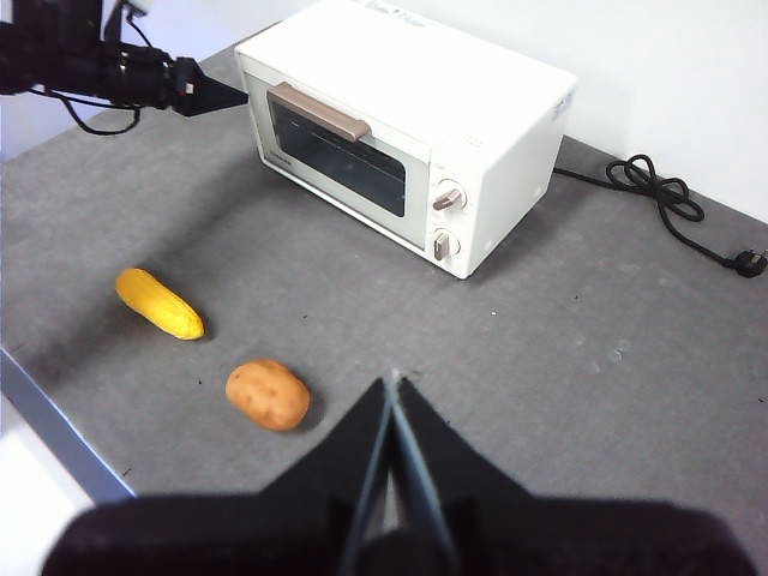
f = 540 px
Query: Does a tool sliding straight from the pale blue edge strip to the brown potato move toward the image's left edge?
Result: no
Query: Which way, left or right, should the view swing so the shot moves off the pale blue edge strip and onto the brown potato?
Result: right
